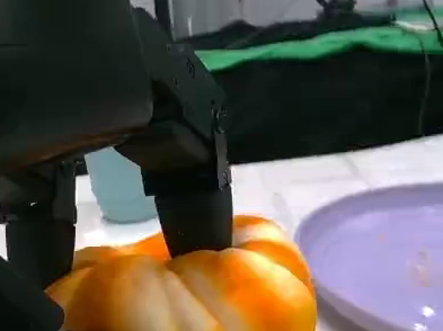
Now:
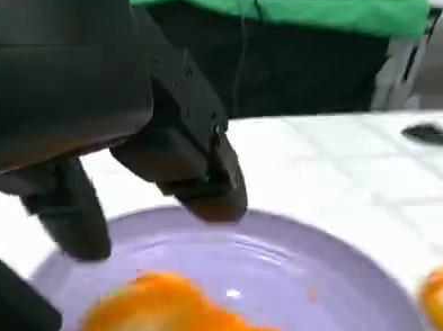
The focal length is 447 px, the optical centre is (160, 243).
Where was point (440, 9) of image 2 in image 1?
out of view
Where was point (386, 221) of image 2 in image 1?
out of view
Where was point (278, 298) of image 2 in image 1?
out of view
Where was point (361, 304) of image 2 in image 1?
out of view
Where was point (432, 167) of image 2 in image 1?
out of view
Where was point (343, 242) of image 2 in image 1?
out of view
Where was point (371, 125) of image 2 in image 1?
out of view
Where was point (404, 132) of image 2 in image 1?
out of view
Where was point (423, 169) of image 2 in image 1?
out of view
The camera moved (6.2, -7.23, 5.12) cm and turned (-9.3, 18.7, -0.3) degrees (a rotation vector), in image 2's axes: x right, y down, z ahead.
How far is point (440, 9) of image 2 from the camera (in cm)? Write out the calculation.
Match in image 1: out of view, so can't triangulate
Depth ~ 76.4 cm
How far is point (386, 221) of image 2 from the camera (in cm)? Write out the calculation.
Match in image 1: out of view, so can't triangulate
Depth ~ 34.7 cm
